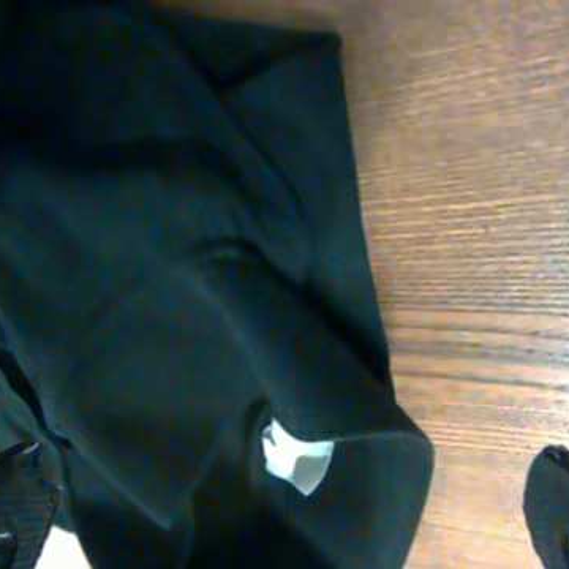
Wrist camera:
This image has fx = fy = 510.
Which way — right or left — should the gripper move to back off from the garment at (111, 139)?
right
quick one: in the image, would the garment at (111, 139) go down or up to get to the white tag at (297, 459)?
down
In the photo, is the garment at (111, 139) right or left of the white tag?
left
